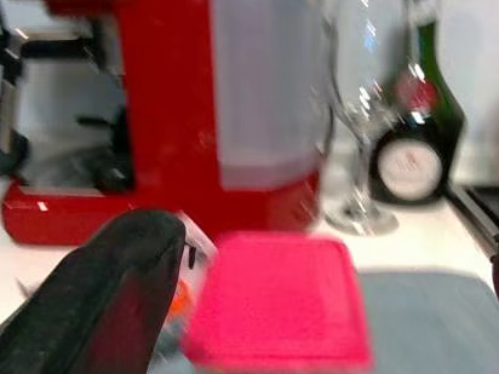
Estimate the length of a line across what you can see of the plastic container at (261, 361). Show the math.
Actual span ≈ 5.4 cm
Edge pixels: (193, 361), (371, 361)
Span in pixels = 371 − 193 = 178 px
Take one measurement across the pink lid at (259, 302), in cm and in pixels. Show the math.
Actual span ≈ 5.9 cm
Edge pixels: (197, 301), (362, 304)
Span in pixels = √((362 − 197)² + (304 − 301)²) = 165 px
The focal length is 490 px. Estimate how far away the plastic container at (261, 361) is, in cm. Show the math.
Depth = focal length × actual span ÷ span in pixels = 490 × 5.4 ÷ 178 = 14.9 cm
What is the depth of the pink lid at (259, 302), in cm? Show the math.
Depth = focal length × actual span ÷ span in pixels = 490 × 5.9 ÷ 165 = 17.5 cm
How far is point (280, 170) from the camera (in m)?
0.37
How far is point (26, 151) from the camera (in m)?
0.42
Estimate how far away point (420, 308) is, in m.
0.29
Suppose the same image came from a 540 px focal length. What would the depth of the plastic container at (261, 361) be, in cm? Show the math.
Depth = focal length × actual span ÷ span in pixels = 540 × 5.4 ÷ 178 = 16.4 cm
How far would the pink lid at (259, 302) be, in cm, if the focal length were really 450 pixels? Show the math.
Depth = focal length × actual span ÷ span in pixels = 450 × 5.9 ÷ 165 = 16.1 cm
